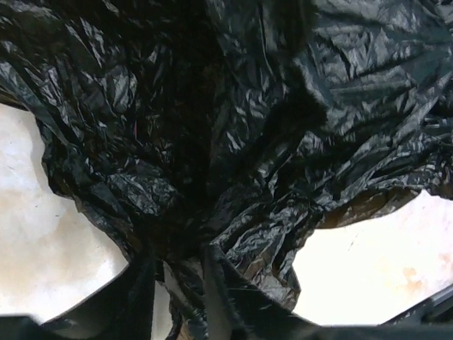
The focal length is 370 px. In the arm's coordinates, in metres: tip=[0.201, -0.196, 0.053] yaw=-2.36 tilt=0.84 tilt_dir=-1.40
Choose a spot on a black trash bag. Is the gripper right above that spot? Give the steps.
Black trash bag: at (250, 122)
Spot straight below the gripper: (180, 254)
Error right in the picture ≈ 0.012 m
Error up in the picture ≈ 0.052 m
Picture right, in the arm's axes = (cos(yaw), sin(yaw)) = (cos(-2.36), sin(-2.36)) = (-0.710, -0.704)
Picture up, in the arm's axes = (-sin(yaw), cos(yaw)) = (0.704, -0.710)
Move = error right · picture right + error up · picture up = 0.012 · (-0.710, -0.704) + 0.052 · (0.704, -0.710) = (0.028, -0.045) m
Goal = tip + move = (0.201, -0.196) + (0.028, -0.045) = (0.229, -0.241) m
Distance to move = √(0.028² + (-0.045)²) = 0.053 m
Lined up (within 0.02 m)? 0.053 ≥ 0.02, so no
